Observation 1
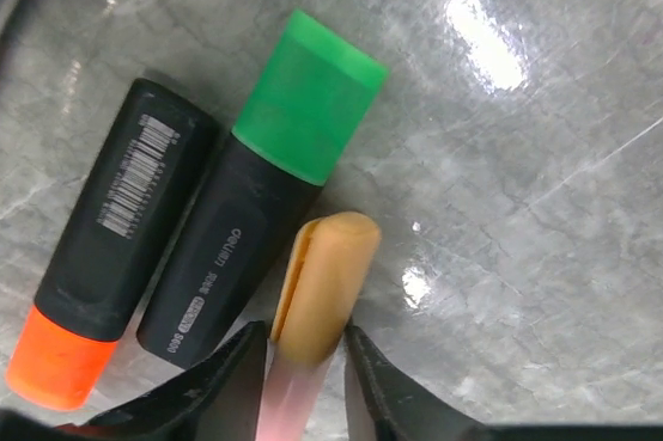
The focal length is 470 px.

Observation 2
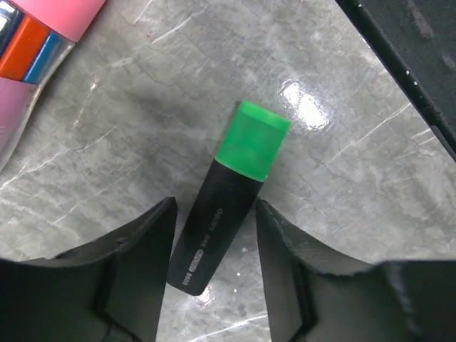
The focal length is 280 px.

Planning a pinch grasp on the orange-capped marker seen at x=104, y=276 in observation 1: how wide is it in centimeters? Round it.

Approximately 3 cm.

